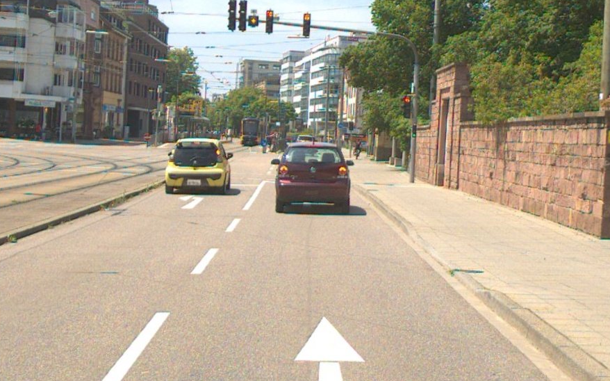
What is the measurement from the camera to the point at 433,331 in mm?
9206

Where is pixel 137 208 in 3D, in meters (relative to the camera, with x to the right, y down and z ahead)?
(-3.58, 0.37, 24.00)

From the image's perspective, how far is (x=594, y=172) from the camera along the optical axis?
1848 cm

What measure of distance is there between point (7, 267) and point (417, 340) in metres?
6.25

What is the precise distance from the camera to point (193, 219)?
2119 centimetres

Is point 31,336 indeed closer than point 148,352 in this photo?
No

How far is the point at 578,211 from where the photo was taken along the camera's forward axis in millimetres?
19603

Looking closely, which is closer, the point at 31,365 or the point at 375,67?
the point at 31,365

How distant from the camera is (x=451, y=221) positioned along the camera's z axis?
19.9 meters

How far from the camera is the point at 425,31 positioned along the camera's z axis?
52370 mm

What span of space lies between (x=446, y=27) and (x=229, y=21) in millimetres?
15446

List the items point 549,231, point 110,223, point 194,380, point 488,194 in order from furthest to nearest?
point 488,194 → point 110,223 → point 549,231 → point 194,380

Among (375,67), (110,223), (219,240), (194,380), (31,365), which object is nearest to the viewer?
(194,380)

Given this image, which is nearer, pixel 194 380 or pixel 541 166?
pixel 194 380

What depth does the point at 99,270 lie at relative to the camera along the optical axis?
42.4 feet

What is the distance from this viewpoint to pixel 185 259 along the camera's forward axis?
14.3 meters

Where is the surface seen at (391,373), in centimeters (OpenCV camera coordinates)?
(57, 115, 745)

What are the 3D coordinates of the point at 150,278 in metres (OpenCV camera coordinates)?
(-1.68, 0.91, 12.28)

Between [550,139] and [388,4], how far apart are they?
99.5 feet

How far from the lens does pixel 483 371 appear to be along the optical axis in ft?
24.6

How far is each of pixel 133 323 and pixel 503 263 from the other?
6.11 meters

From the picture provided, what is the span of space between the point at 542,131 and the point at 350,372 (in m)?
16.1

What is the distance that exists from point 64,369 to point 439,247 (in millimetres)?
9183
